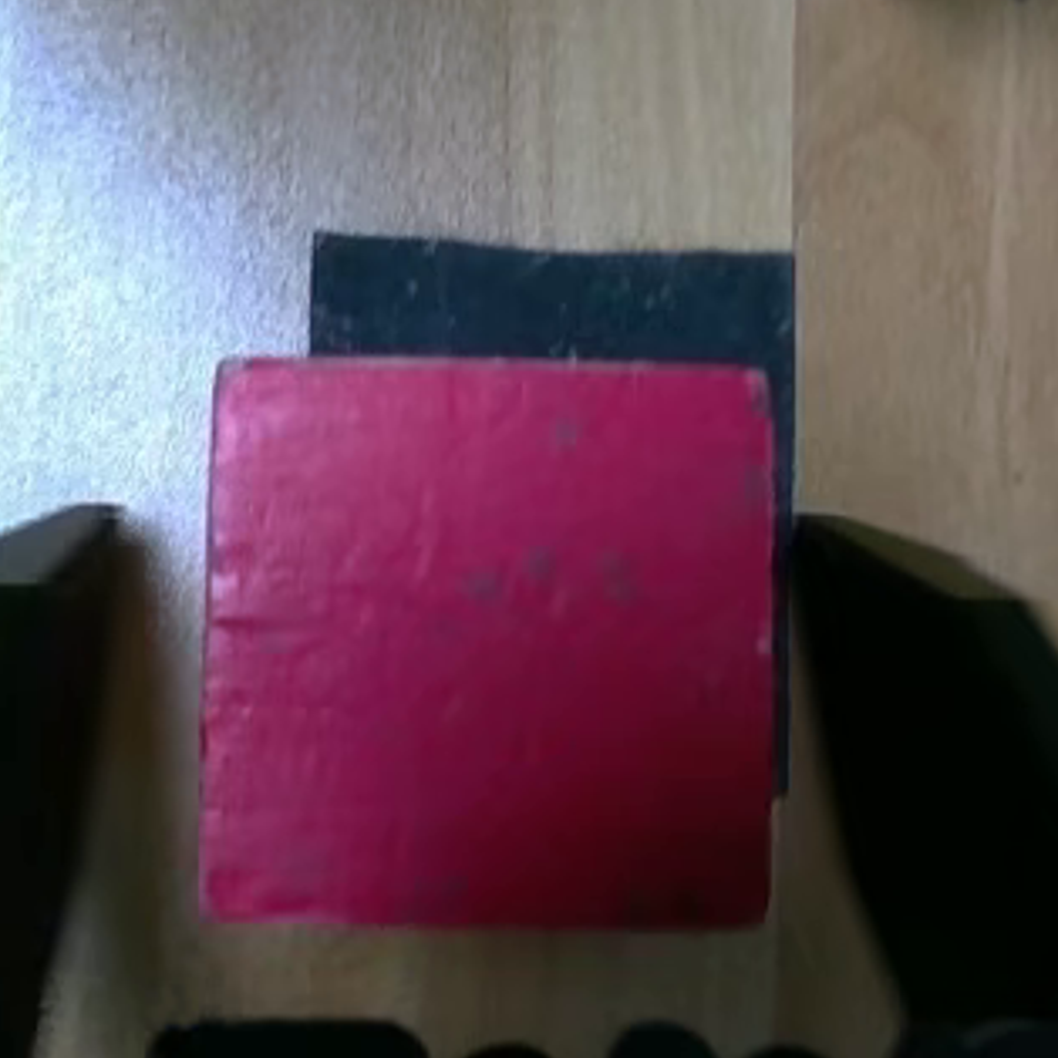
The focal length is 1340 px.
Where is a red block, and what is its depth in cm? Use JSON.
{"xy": [490, 641], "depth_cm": 9.7}
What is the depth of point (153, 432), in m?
0.136
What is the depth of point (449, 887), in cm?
9.7
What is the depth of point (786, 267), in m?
0.135
